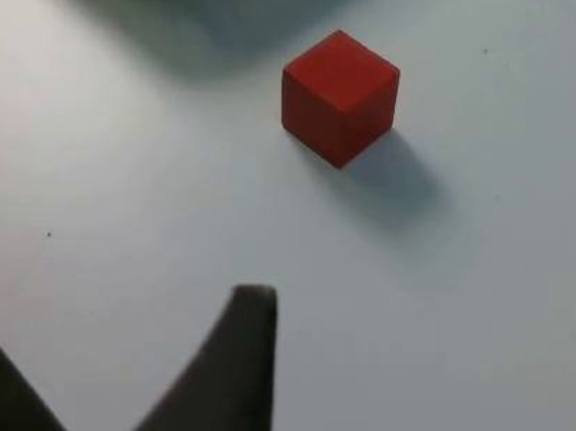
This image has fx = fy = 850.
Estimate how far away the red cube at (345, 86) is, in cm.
50.0
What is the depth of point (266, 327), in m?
0.099
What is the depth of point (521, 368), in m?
0.419
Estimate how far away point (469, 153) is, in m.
0.512
